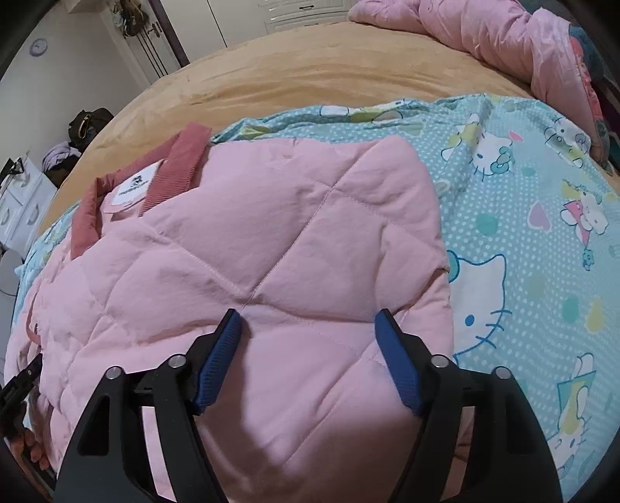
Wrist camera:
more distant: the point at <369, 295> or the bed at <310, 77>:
The bed at <310, 77>
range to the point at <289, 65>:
392 millimetres
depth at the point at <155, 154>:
232 millimetres
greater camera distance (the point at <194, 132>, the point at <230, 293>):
The point at <194, 132>
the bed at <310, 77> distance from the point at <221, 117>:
160 millimetres
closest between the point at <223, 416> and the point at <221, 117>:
The point at <223, 416>
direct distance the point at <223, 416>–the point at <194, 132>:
253 millimetres
